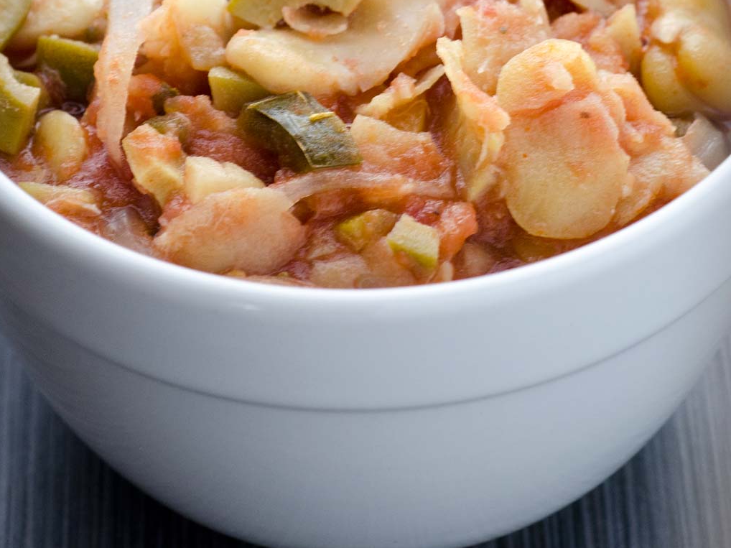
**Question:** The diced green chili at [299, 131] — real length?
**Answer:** ~0.7 inches

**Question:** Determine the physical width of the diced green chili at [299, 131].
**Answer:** ~0.4 inches

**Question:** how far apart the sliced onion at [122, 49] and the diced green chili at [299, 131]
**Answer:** ~1.3 inches

